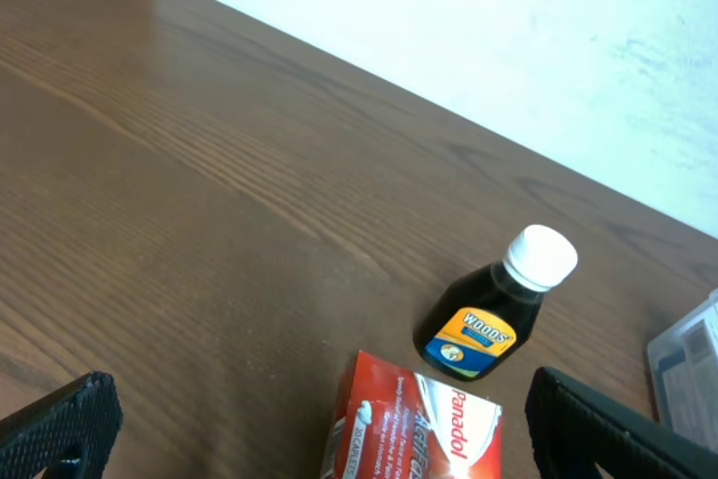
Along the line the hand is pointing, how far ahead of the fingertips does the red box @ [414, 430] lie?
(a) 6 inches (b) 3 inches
b
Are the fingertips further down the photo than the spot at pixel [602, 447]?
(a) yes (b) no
b
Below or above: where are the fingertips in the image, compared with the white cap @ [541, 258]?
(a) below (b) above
a
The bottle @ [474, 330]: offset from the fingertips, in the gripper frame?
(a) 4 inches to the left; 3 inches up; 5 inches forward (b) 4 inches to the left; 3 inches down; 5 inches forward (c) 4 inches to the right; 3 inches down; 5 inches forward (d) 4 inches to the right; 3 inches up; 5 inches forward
c
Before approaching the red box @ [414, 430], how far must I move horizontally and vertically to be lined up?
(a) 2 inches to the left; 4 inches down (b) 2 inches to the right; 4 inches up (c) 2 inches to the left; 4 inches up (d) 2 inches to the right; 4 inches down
d
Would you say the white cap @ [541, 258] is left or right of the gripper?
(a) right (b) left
a
